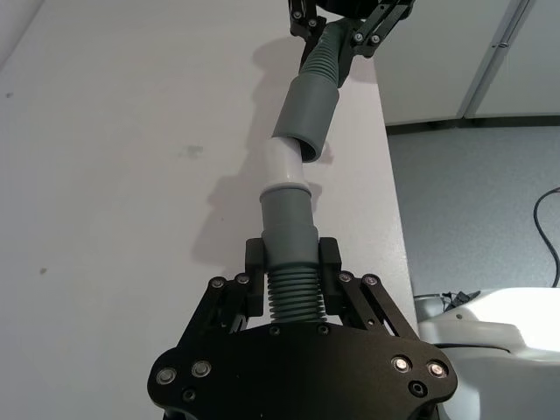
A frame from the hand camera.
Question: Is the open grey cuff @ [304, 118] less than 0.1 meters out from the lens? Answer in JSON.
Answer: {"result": false}

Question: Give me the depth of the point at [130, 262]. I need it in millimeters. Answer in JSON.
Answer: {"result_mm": 300}

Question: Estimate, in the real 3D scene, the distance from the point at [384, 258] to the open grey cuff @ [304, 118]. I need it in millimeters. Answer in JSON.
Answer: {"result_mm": 147}

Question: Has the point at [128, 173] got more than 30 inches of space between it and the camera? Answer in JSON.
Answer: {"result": false}

